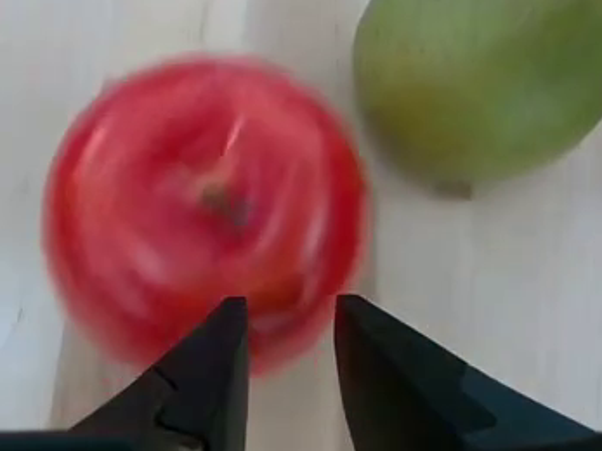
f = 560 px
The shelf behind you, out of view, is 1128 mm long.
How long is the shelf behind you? 1128 mm
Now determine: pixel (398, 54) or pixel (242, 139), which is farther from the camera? pixel (398, 54)
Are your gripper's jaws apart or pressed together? Apart
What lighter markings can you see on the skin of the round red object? Pale, shiny streaks and patches
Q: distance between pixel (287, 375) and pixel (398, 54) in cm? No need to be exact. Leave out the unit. 10
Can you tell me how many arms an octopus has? An octopus has eight arms.
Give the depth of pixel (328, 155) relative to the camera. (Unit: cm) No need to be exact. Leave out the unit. 13
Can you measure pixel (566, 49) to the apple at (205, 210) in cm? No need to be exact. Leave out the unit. 10
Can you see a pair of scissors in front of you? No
